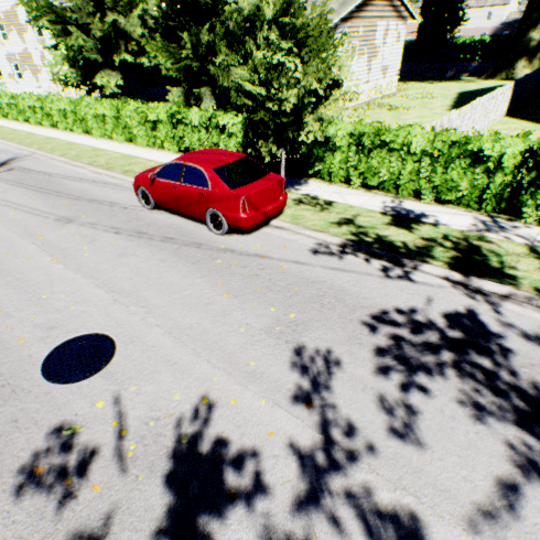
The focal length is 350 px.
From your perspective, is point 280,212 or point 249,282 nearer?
point 249,282

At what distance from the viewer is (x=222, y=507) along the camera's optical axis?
11.5ft

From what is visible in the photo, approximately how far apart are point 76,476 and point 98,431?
577mm

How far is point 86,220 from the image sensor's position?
1010 cm

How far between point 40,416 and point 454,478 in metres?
5.16

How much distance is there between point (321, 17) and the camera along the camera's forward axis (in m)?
8.68

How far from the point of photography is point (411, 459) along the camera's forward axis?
3936mm

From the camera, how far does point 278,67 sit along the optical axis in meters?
8.27

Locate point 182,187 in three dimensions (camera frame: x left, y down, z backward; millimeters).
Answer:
(2270, -2073, -9114)

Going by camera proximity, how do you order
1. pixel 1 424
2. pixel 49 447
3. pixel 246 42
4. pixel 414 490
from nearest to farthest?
pixel 414 490 → pixel 49 447 → pixel 1 424 → pixel 246 42

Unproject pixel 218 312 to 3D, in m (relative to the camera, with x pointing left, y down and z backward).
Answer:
(0.94, 0.79, -6.31)

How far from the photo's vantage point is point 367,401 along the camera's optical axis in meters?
4.62

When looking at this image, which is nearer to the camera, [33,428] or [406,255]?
[33,428]

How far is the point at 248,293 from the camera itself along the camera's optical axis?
679 cm

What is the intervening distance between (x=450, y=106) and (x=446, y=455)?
24.4 m

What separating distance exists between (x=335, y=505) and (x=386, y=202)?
832 centimetres

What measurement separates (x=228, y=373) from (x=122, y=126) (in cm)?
1664

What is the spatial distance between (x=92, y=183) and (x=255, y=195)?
8077 millimetres

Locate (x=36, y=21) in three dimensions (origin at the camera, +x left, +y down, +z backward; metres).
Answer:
(15.99, -16.88, -24.57)

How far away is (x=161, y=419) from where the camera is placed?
4.42 m

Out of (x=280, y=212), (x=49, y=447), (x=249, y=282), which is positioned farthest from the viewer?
(x=280, y=212)

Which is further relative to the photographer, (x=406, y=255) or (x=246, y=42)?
(x=246, y=42)

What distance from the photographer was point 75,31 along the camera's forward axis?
24.4 meters
